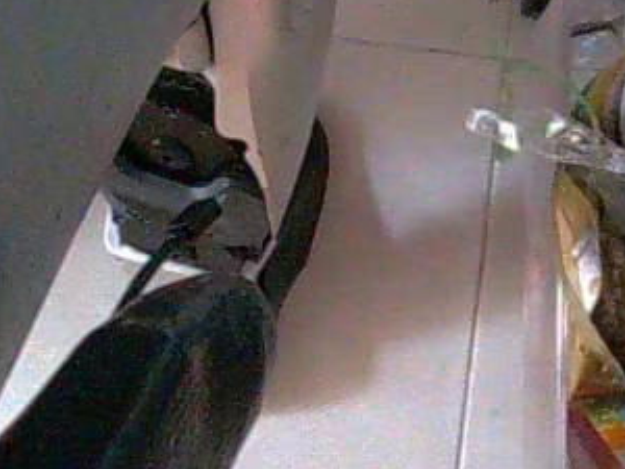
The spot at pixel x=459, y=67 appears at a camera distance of 57 centimetres.
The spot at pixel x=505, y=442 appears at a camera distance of 58 centimetres.
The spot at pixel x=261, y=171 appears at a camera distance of 39 centimetres.
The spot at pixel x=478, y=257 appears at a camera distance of 58 centimetres.
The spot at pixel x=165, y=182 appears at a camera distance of 44 centimetres.
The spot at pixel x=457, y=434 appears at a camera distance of 58 centimetres.
